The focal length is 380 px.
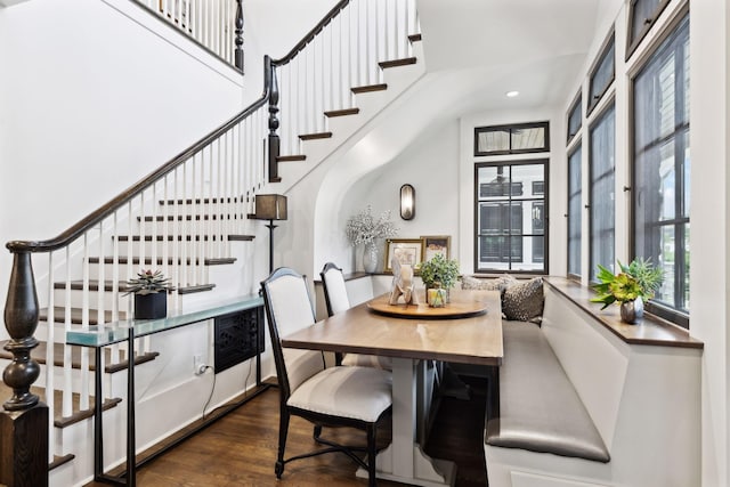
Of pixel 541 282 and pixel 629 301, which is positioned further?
pixel 541 282

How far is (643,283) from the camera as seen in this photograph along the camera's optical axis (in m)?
1.63

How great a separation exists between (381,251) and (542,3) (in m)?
2.97

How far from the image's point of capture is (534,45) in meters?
2.97

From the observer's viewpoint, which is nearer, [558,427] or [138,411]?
[558,427]

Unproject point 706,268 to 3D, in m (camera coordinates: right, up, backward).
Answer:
(1.16, -0.09, -1.30)

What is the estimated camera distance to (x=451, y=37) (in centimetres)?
293

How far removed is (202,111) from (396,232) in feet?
8.96

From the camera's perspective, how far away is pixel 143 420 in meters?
2.31

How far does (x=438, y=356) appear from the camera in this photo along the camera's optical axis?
1.50 meters

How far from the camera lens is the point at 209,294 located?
282 centimetres

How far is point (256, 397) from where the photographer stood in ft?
10.2

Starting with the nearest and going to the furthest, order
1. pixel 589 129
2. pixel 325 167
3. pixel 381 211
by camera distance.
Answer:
pixel 589 129 → pixel 325 167 → pixel 381 211

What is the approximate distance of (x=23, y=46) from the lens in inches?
111

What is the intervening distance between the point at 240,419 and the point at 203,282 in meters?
1.02

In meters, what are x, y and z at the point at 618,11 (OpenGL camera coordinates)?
(1.50, 1.37, -2.26)

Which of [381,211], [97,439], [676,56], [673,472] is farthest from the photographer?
[381,211]

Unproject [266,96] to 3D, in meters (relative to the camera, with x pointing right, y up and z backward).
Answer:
(-0.95, 1.41, -3.67)

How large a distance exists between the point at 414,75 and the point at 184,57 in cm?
267

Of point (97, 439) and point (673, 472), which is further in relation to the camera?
point (97, 439)

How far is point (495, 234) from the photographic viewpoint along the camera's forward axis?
179 inches

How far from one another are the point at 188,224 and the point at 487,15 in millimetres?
2891

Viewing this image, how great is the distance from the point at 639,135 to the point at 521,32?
1342 mm
